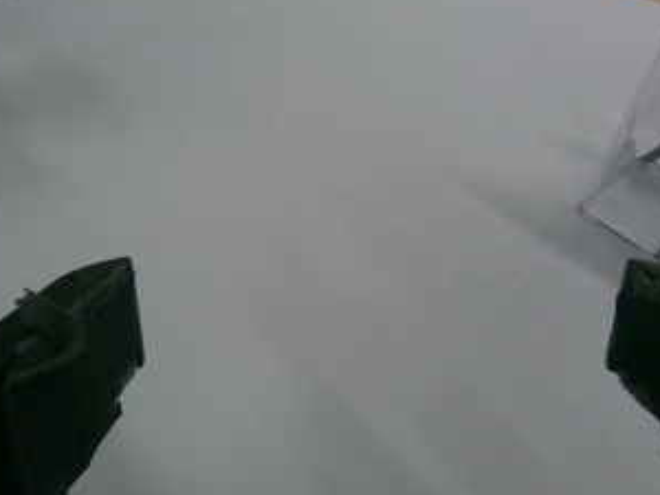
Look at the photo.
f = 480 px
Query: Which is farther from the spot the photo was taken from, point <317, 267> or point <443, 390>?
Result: point <317, 267>
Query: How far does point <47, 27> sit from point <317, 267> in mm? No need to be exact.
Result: around 327 millimetres
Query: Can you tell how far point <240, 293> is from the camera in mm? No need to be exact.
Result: around 229 millimetres
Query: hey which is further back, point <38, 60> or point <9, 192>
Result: point <38, 60>
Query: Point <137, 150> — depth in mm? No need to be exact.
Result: around 293 millimetres
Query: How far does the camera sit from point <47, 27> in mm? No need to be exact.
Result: around 384 millimetres
